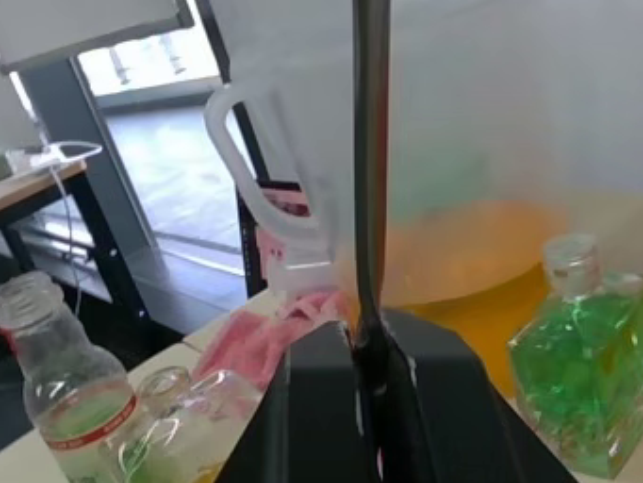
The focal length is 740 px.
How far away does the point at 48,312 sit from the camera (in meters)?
0.43

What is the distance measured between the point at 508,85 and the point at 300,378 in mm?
420

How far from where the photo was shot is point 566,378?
411 mm

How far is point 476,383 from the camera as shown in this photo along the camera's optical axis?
0.07 metres

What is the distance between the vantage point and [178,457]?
14.84 inches

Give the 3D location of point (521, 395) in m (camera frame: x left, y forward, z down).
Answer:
(-0.117, 0.435, 0.090)

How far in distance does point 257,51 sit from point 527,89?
179mm

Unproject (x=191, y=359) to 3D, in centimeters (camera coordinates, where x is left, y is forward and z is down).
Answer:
(12.7, 71.3, 11.5)

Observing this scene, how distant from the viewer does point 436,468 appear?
0.07 metres

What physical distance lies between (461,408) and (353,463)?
13mm

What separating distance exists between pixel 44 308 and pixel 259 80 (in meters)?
0.21

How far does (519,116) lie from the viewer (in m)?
0.47

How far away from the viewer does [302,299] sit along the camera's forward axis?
663 mm

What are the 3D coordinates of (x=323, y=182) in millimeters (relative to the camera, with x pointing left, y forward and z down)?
(-1, 523, -41)

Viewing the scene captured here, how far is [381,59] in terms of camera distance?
0.09 metres

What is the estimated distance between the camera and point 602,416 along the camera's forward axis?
0.41m
